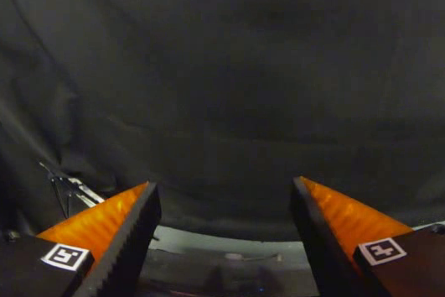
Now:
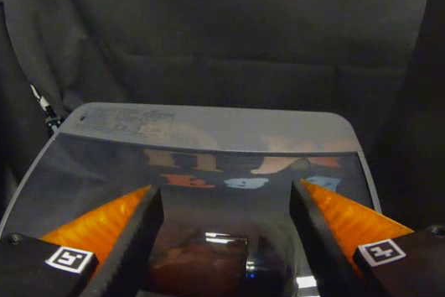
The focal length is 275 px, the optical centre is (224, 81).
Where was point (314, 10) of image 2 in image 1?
[344, 92]
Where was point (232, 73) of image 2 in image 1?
[242, 150]
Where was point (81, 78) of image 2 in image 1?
[78, 137]
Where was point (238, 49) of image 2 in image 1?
[248, 129]
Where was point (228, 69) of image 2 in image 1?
[237, 146]
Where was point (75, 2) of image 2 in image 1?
[53, 64]
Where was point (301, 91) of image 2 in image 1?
[319, 165]
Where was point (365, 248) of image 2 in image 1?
on the gripper
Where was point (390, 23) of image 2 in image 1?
[432, 100]
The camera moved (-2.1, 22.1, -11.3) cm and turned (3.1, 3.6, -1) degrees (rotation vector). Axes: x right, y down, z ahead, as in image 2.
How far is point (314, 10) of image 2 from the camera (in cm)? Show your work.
In image 1: (344, 92)
Lens distortion: too large to triangulate
Estimated depth ≈ 54.8 cm
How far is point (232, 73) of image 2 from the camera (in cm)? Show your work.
In image 1: (242, 150)
Lens distortion: too large to triangulate
Estimated depth ≈ 66.9 cm
